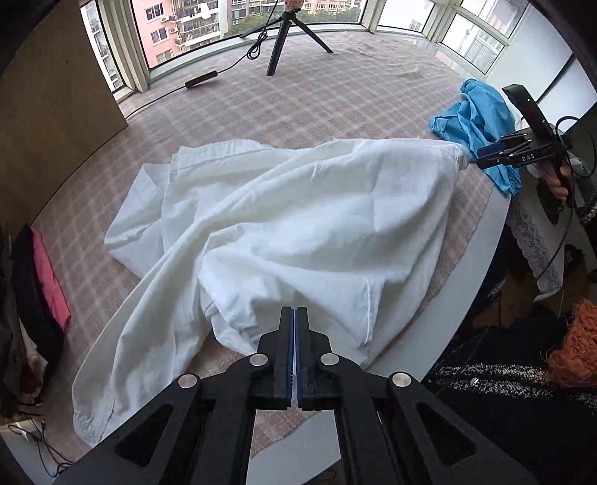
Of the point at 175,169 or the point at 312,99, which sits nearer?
the point at 175,169

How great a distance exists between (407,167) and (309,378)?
0.829ft

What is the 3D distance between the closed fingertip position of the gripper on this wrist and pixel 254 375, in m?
0.063

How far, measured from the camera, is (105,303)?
0.702ft

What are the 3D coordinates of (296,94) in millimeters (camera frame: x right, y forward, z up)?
(2, 348, 289)

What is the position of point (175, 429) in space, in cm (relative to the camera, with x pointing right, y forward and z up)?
(-3.2, 4.2, -4.8)

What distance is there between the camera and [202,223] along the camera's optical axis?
0.684 ft

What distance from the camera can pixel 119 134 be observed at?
0.297m

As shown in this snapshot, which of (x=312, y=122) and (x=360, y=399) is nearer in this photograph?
(x=360, y=399)

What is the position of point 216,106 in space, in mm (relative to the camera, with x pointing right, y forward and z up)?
(-135, 324, 253)

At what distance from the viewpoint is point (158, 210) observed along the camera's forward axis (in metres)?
0.230

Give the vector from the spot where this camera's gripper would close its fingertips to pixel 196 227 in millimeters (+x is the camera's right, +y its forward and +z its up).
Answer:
(-94, 76, 59)

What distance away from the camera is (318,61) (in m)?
0.404

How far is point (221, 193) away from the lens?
0.793 ft

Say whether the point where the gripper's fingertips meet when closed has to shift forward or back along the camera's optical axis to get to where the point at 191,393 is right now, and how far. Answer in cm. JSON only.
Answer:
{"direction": "back", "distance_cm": 7.3}

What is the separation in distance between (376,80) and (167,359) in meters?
0.636

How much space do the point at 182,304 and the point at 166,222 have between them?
3.57 inches

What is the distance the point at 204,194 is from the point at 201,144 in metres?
0.118

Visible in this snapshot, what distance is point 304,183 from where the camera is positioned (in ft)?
0.714

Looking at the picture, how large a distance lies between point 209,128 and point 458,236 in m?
0.424

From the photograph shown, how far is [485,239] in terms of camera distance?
0.973 feet

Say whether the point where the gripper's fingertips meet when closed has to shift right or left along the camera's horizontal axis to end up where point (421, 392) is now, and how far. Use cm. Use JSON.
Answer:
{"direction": "right", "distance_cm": 4.0}

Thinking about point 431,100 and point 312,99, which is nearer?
point 312,99

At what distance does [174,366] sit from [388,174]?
0.305m

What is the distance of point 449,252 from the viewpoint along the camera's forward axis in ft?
0.914

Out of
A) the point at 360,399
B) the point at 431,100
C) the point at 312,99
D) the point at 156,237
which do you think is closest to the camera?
the point at 360,399

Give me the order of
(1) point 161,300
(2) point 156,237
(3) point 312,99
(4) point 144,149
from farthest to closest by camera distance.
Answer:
1. (3) point 312,99
2. (4) point 144,149
3. (2) point 156,237
4. (1) point 161,300
